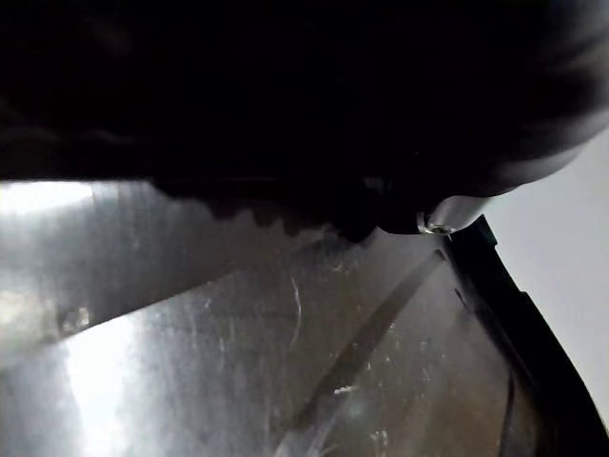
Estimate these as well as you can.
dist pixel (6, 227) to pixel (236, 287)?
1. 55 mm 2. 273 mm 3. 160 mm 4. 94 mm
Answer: 1
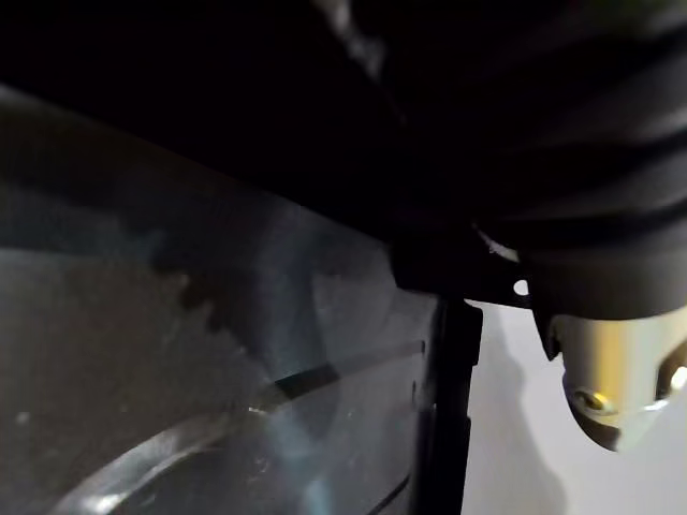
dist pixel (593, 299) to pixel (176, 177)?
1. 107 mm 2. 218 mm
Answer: 1
